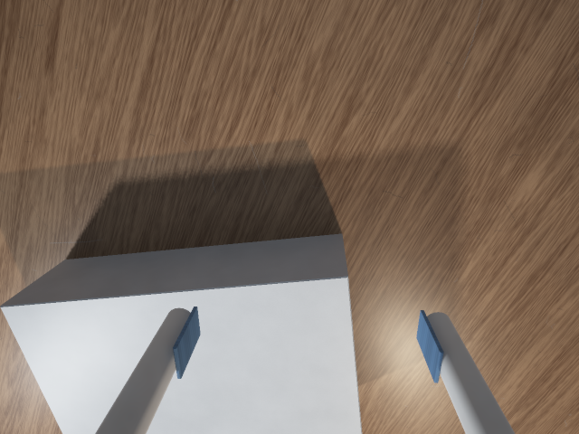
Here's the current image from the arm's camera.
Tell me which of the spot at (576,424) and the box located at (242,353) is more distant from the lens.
The spot at (576,424), I'd say.
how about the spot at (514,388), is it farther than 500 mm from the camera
No
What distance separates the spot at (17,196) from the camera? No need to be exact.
I'd estimate 331 mm.
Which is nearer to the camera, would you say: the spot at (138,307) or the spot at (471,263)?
The spot at (138,307), I think.
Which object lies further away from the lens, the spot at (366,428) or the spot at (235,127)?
The spot at (366,428) is further.
